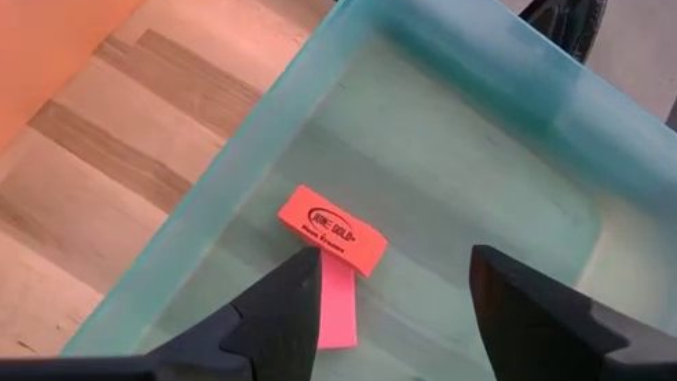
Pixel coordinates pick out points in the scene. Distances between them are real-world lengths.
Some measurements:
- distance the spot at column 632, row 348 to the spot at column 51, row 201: 8.8 inches.
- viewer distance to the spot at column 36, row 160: 8.1 inches.
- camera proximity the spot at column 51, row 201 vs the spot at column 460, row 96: The spot at column 51, row 201.
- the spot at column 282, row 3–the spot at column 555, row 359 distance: 8.6 inches.
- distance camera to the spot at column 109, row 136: 8.4 inches.
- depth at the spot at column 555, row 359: 2.7 inches.
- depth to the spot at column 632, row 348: 2.3 inches.
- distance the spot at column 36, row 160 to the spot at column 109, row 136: 1.3 inches.
